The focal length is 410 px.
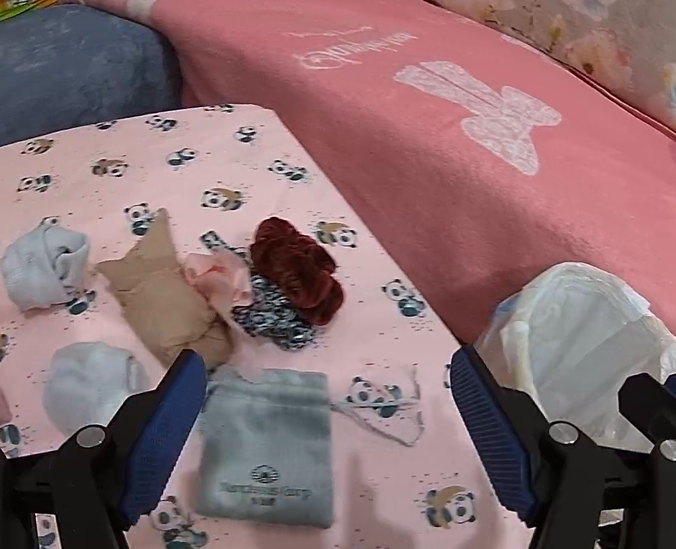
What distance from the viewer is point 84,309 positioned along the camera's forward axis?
0.779 ft

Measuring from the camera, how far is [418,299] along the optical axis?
31.7cm

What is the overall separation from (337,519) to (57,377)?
166 millimetres

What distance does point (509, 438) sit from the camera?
82 millimetres

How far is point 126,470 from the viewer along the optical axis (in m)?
0.072

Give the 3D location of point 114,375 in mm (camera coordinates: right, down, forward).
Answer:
(-112, 53, 180)

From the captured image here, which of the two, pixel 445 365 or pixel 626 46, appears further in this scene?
pixel 626 46

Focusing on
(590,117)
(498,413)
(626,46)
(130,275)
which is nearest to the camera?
(498,413)

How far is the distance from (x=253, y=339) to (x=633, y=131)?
820mm

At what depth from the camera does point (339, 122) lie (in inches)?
17.74

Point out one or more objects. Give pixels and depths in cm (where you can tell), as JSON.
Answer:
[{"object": "grey drawstring pouch", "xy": [264, 448], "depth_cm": 21.1}, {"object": "tan paper wad", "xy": [161, 295], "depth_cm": 23.7}, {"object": "dark red scrunchie", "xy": [297, 275], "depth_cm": 24.7}, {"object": "loose thread", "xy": [387, 412]}]

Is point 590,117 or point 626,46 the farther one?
point 626,46

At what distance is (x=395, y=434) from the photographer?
24.2 cm

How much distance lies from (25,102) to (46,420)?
47.4 centimetres

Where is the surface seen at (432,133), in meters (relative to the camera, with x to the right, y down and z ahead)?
(0.101, -0.149, 0.411)

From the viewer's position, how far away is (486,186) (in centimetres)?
39.9

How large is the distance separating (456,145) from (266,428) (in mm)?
335

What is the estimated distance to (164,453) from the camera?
8.9 centimetres
